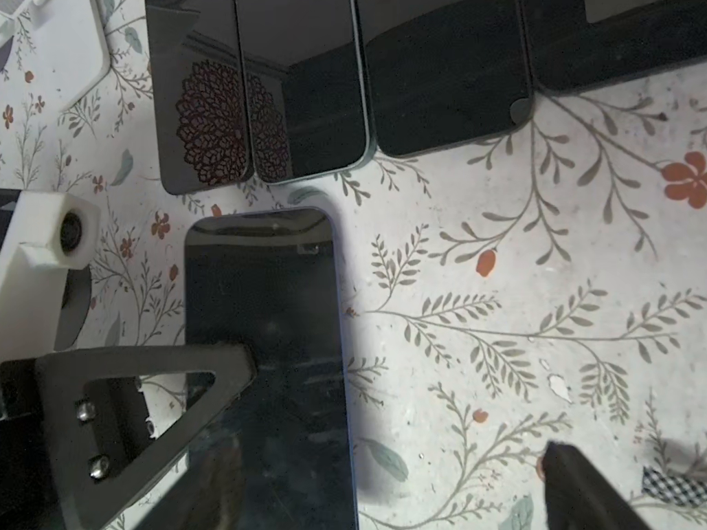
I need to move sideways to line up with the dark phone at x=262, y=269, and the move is 5.9 cm to the left.
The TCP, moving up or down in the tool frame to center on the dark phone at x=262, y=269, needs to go 3.4 cm down.
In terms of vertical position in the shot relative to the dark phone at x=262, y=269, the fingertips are further down.
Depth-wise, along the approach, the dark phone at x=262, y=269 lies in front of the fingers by 12.1 cm.
